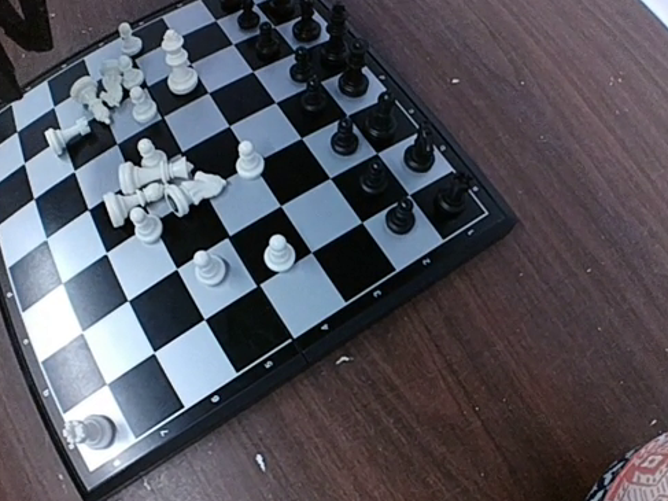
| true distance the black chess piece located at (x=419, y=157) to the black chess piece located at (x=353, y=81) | 6.5 cm |
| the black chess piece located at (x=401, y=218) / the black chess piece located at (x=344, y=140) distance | 5.6 cm |
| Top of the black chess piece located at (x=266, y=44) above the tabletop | 3.2 cm |
